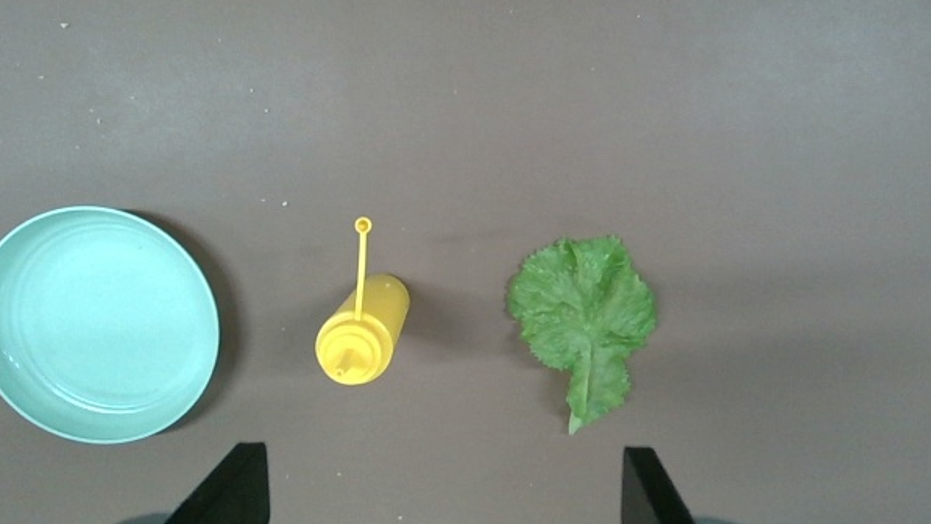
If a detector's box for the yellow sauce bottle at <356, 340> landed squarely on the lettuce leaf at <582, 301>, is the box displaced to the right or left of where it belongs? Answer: right
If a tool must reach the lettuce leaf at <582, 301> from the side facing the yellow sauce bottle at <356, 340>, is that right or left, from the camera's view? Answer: left
